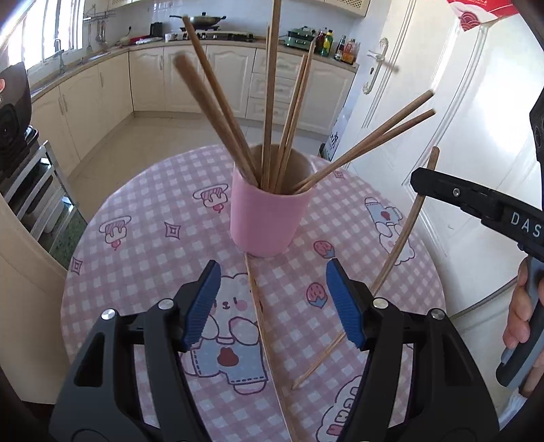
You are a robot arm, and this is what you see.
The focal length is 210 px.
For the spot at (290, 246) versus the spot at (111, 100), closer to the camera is the spot at (290, 246).
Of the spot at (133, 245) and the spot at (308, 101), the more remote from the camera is the spot at (308, 101).
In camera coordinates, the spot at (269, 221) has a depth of 0.6ft.
